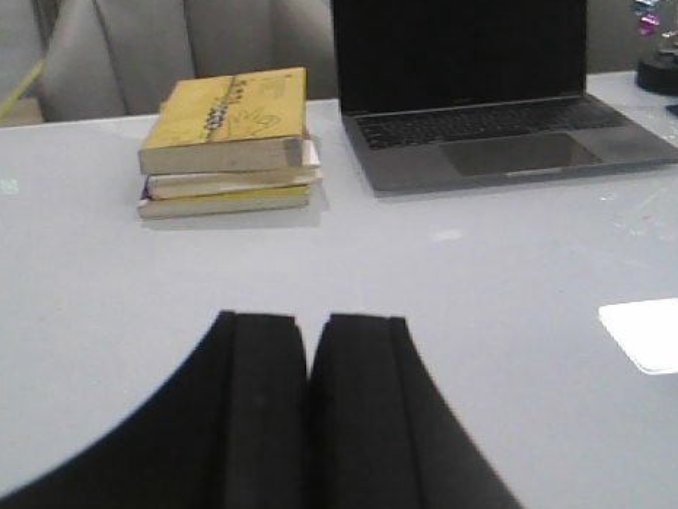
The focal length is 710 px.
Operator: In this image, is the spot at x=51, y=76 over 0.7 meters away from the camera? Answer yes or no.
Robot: yes
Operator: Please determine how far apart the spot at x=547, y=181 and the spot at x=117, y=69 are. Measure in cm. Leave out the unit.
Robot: 72
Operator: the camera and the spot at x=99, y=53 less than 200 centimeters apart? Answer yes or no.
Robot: yes
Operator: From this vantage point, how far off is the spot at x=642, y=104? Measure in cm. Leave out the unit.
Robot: 85
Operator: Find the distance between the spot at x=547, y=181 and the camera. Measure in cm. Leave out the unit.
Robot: 68
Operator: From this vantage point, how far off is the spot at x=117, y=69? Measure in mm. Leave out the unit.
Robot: 1099
